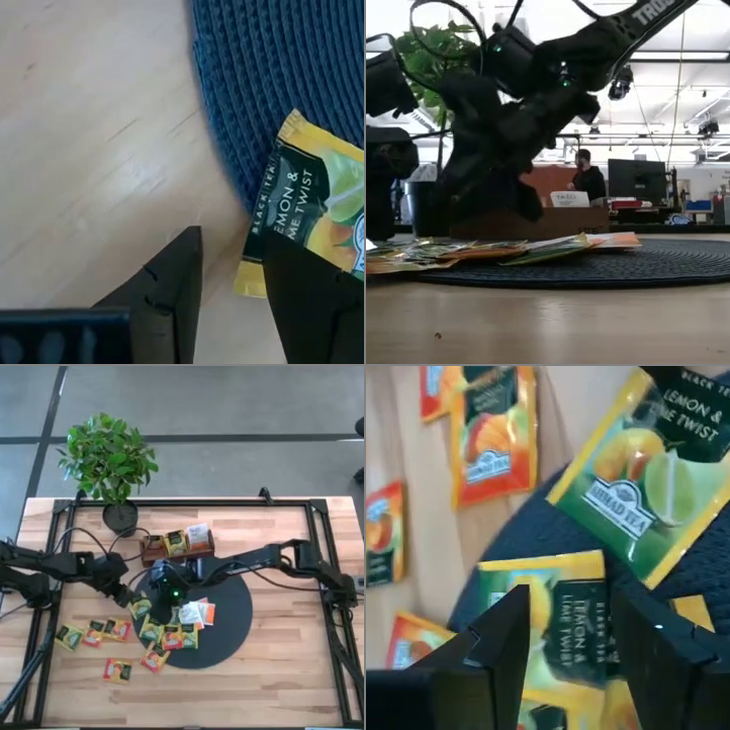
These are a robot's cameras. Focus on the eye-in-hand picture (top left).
To touch the green-yellow lemon sachet @ 321,206, the robot must shift its gripper 1.3in to the right, 0.3in up and 0.6in forward.
